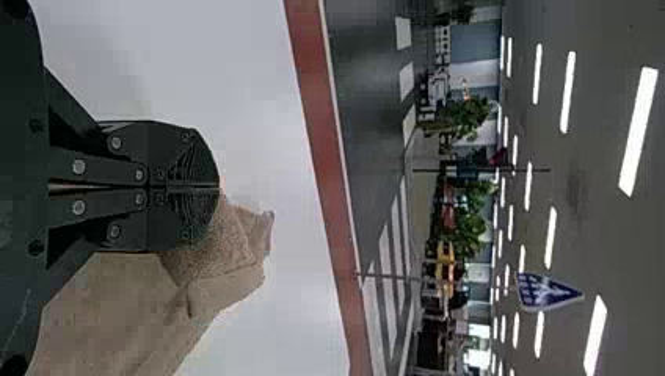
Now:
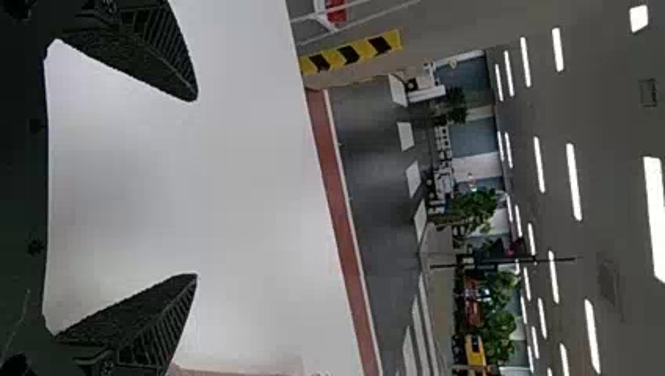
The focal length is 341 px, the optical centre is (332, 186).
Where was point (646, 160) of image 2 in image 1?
[644, 71]
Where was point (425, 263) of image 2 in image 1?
[409, 168]
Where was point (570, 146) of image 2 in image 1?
[572, 54]
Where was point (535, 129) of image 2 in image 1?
[540, 35]
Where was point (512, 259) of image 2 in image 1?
[492, 168]
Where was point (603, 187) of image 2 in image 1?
[594, 99]
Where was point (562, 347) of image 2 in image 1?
[522, 247]
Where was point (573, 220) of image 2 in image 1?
[558, 132]
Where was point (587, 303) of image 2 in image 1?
[552, 210]
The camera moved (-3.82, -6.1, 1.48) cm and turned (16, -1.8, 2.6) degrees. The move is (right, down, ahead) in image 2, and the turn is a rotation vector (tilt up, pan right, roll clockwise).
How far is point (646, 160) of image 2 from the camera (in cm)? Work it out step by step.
Match in image 1: (644, 71)
Lens distortion: small
Corrected for the turn = (644, 71) rotated by (-16, 1.8, -2.6) degrees = (642, 155)
Parallax in y = 155 − 160 = -5 px, too small to triangulate
Estimated depth ≈ 320.4 cm
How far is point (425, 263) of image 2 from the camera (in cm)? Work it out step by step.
Match in image 1: (409, 168)
Lens distortion: small
Corrected for the turn = (409, 168) rotated by (-16, 1.8, -2.6) degrees = (424, 261)
Parallax in y = 261 − 263 = -2 px, too small to triangulate
Estimated depth ≈ 658.1 cm
